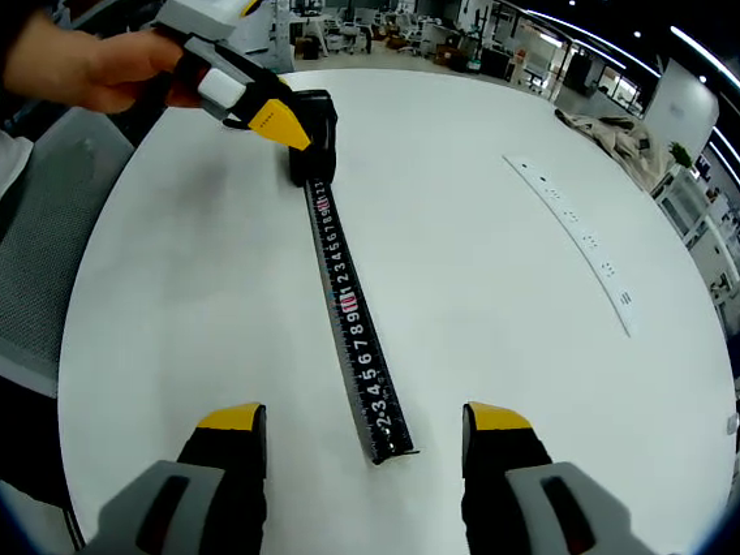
I'm about to grab the tape measure. How wide is it? Report lengths in mm. Roughly is fine. Leave out the unit. Answer: 25
